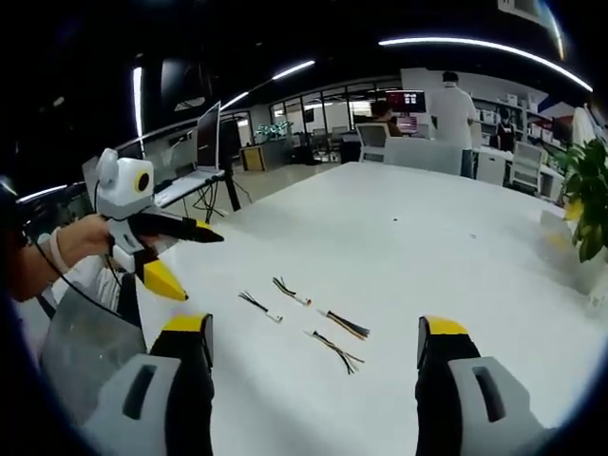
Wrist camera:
Tell me which of point (246,360) and point (286,80) is more distant from the lens.
point (286,80)

Next, the distance between point (346,166) and point (268,113). (Unit: m)
5.86

What is the true 3D distance from point (286,80) to point (169,99)? (Unit: m)
3.33

Pick the nearer of point (446,137) and point (169,99).
point (446,137)

I'm checking: point (268,113) further than 9 metres from the camera? True or false?
False

